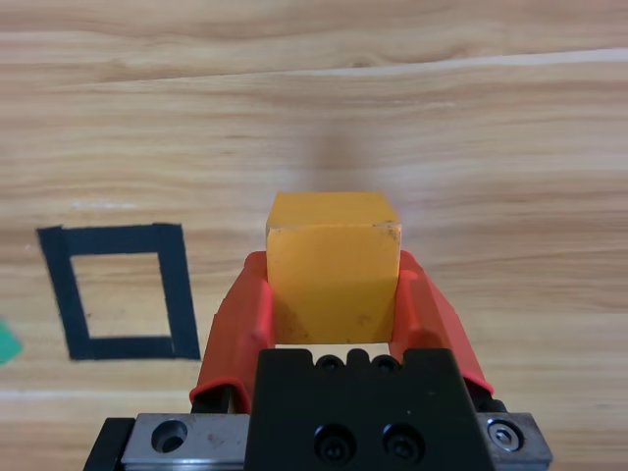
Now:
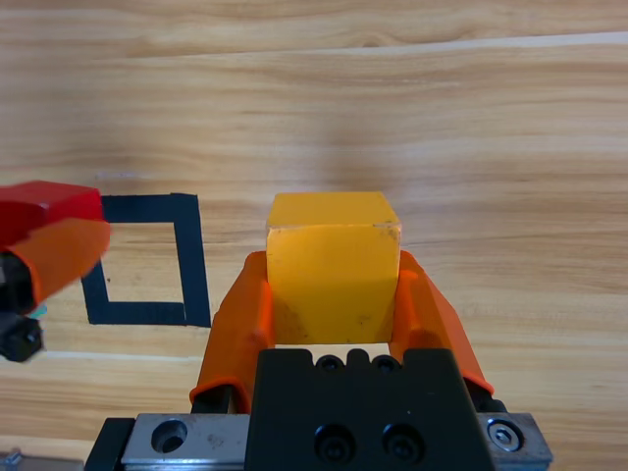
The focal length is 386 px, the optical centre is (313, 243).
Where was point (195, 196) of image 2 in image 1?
[179, 225]
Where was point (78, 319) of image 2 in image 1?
[57, 357]
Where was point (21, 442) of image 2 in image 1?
out of view
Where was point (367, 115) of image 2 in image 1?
[359, 137]
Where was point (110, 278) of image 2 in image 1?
[90, 313]
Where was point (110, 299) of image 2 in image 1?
[91, 335]
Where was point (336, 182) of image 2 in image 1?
hidden
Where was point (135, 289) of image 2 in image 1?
[119, 324]
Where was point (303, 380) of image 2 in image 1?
on the gripper
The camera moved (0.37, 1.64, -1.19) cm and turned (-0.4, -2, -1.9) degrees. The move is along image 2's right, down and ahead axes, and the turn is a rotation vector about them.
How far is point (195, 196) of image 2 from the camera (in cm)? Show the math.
Same point in image 1: (179, 225)
Lens distortion: small
Corrected for the turn = (179, 225) rotated by (0.4, 2, 1.9) degrees = (195, 218)
Parallax in y = 218 - 196 = 22 px
Pixels from centre = 218 - 243 = -25 px
Depth = (focal length × move down - pixels from centre × move ahead) / parallax = (386 × 1.64 - (-25) × (-1.19)) / 22 = (633.04 - 29.75) / 22 = 603.29 / 22 = 27.4 cm
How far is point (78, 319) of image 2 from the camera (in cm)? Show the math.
Same point in image 1: (57, 357)
Lens distortion: small
Corrected for the turn = (57, 357) rotated by (0.4, 2, 1.9) degrees = (73, 343)
Parallax in y = 343 - 319 = 24 px
Pixels from centre = 343 - 243 = 100 px
Depth = (focal length × move down - pixels from centre × move ahead) / parallax = (386 × 1.64 - 100 × (-1.19)) / 24 = (633.04 - (-119)) / 24 = 752.04 / 24 = 31.3 cm
